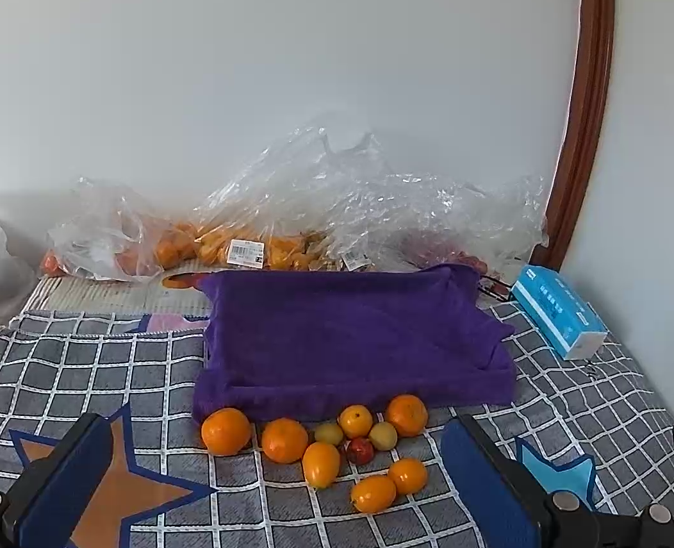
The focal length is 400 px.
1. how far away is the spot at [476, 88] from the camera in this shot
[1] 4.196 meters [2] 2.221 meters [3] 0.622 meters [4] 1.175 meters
[3]
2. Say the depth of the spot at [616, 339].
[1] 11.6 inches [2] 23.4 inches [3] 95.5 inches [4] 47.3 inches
[2]
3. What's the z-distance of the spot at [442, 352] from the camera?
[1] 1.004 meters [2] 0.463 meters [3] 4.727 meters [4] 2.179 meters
[2]
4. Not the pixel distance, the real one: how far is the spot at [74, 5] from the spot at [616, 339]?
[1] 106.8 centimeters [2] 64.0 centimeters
[1]
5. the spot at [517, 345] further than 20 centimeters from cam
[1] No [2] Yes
[2]
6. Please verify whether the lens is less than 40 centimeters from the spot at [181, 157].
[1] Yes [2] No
[2]
